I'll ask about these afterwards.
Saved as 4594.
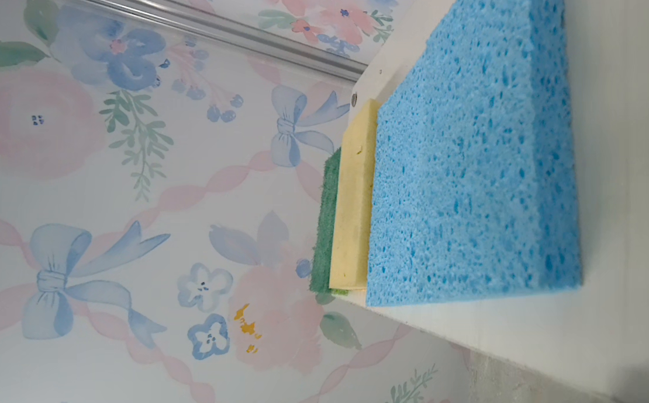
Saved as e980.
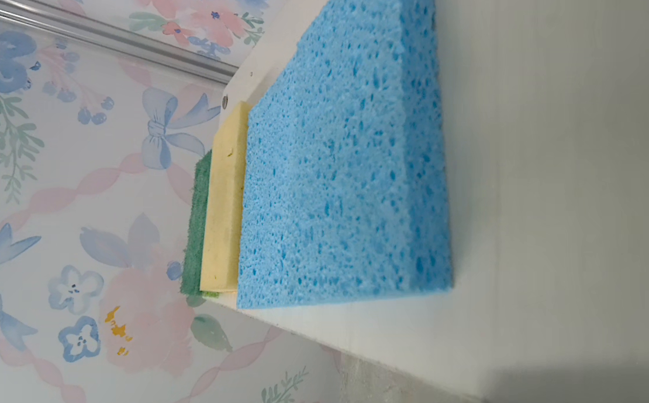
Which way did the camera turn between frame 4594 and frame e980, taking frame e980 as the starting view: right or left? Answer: left
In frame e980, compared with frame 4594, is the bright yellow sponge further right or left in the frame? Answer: left
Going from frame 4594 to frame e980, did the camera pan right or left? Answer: right
